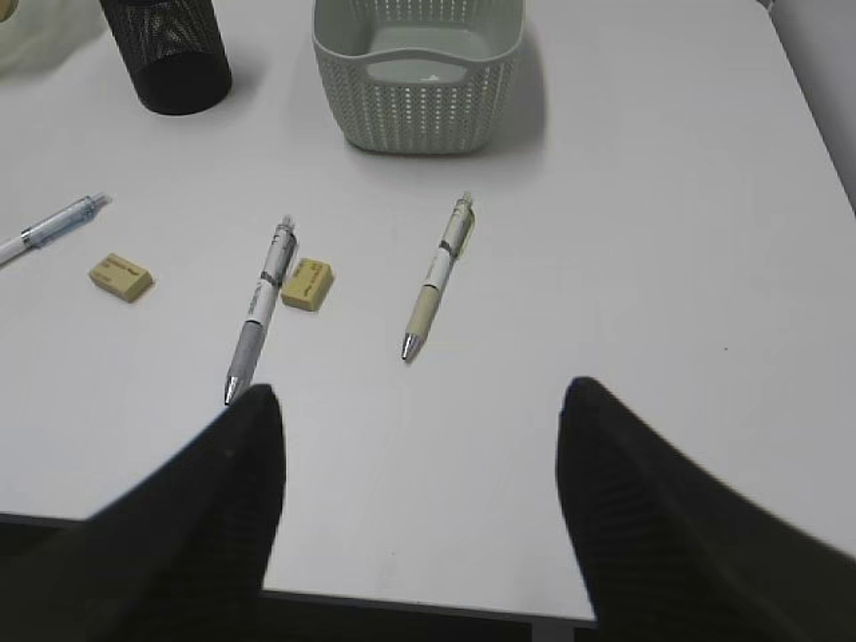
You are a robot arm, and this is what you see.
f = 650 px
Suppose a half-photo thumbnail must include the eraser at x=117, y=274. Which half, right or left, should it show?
left
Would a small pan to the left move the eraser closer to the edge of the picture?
no
